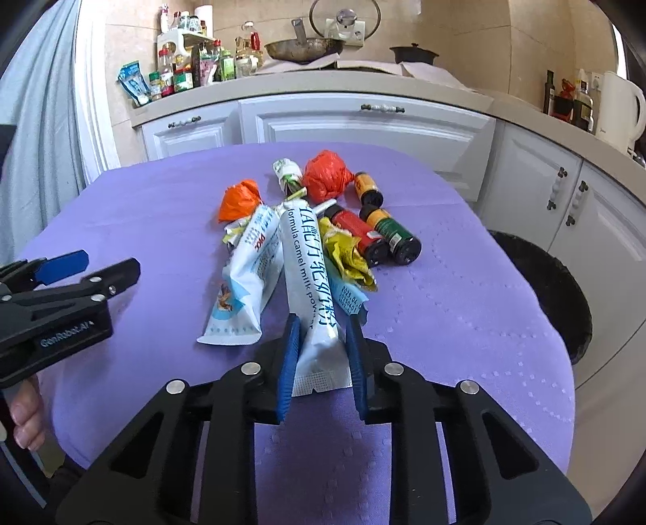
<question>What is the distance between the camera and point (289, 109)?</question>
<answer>I'd estimate 56.6 cm.</answer>
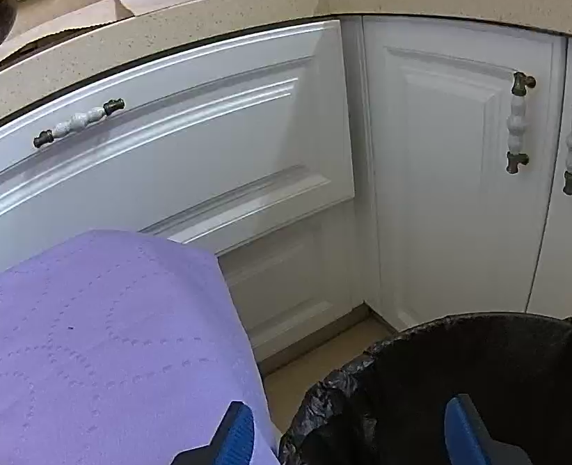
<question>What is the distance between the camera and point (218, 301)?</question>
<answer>I'd estimate 32.3 cm.</answer>
